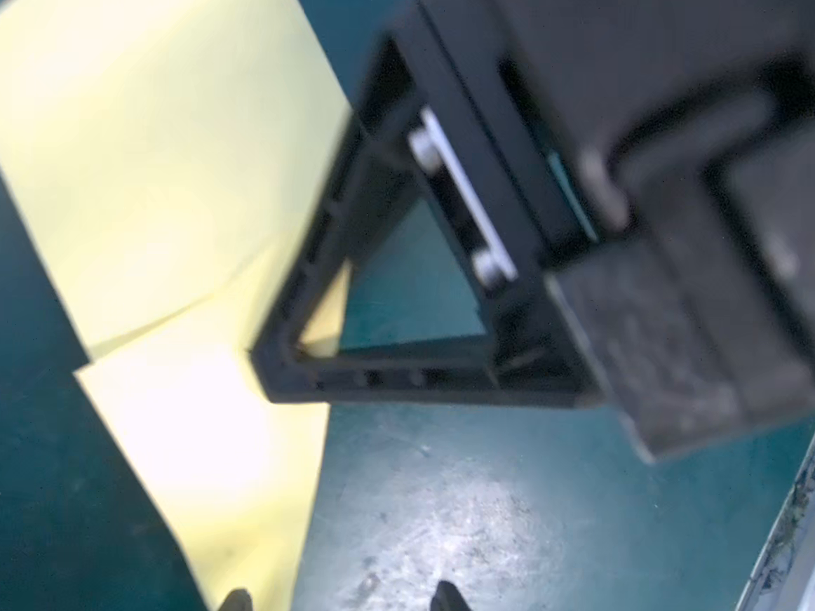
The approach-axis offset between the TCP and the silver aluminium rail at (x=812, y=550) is 6.5 centimeters.
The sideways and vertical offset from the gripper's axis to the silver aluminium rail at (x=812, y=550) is 19.1 centimeters right and 7.8 centimeters down.
